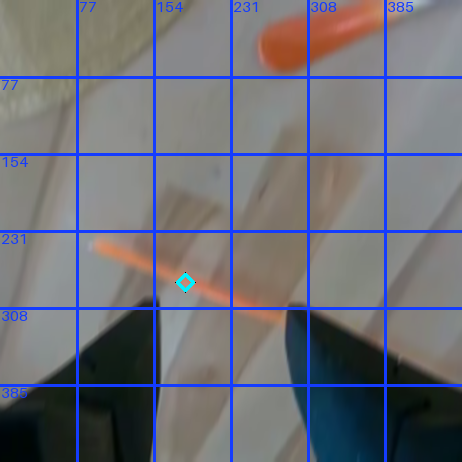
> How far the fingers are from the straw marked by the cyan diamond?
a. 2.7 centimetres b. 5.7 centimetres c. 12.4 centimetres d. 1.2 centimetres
c
